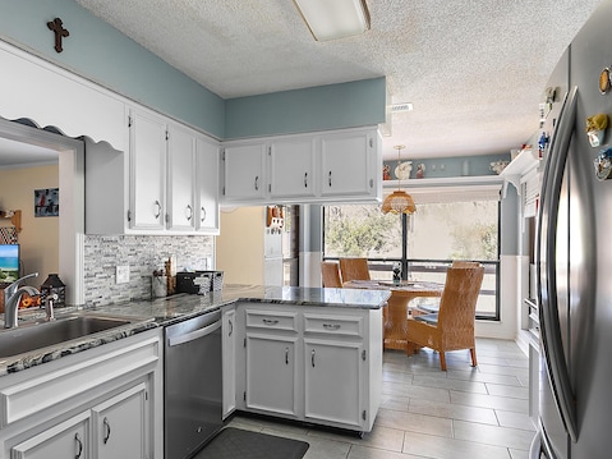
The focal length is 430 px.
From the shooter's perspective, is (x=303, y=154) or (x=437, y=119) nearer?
(x=303, y=154)

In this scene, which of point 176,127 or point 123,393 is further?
point 176,127

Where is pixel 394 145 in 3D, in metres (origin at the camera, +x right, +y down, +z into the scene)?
(1.11, -1.07, 5.60)

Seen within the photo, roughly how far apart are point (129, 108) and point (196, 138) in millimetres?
766

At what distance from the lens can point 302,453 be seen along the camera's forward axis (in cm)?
269

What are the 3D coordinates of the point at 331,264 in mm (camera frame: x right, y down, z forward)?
(304, 429, 5361)

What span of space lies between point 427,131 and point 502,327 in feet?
10.0

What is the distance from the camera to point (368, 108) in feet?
10.8

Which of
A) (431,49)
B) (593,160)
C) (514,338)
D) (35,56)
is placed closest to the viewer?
(593,160)

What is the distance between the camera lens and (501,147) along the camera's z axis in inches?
229

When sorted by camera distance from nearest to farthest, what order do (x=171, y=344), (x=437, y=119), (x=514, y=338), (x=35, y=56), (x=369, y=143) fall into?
1. (x=35, y=56)
2. (x=171, y=344)
3. (x=369, y=143)
4. (x=437, y=119)
5. (x=514, y=338)

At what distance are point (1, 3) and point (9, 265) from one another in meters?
4.28

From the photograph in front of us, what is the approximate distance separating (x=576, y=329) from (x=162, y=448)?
2105 millimetres

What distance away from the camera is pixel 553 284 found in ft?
3.30

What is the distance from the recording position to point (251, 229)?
16.2 ft

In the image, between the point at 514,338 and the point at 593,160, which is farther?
the point at 514,338

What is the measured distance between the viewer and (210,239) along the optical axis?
3.97 m

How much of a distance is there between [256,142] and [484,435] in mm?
2776

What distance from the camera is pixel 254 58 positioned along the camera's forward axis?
2.91 meters

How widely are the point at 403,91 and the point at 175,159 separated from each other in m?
1.92

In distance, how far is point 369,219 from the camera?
6938mm

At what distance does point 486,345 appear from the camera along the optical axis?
576 cm

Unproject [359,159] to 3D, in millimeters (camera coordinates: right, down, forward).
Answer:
(403, -538, 3347)
